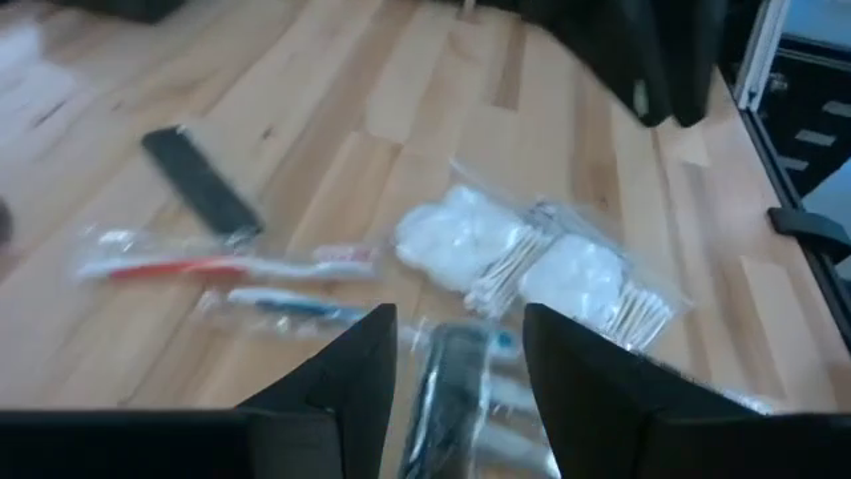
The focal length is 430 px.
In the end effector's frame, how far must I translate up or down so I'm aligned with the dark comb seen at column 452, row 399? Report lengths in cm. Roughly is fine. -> Move 9 centimeters down.
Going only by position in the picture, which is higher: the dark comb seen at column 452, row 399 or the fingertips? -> The fingertips are higher in the picture.
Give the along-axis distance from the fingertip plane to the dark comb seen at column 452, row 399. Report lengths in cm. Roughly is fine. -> Still 8 centimeters.
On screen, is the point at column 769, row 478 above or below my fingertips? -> The point at column 769, row 478 appears below the fingertips in the picture.
